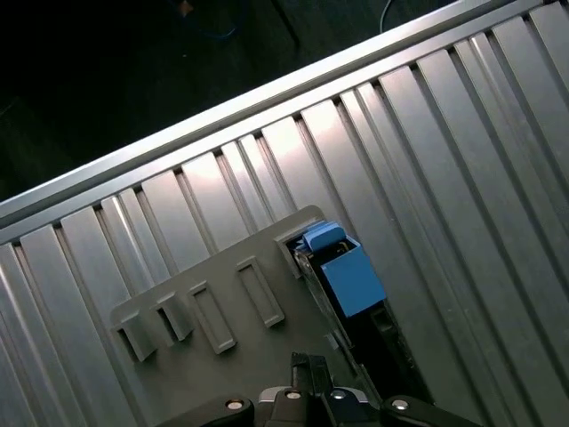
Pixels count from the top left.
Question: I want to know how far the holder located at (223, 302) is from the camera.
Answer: 303 mm

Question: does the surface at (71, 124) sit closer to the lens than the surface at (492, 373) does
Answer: No

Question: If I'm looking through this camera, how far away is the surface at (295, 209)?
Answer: 318 mm

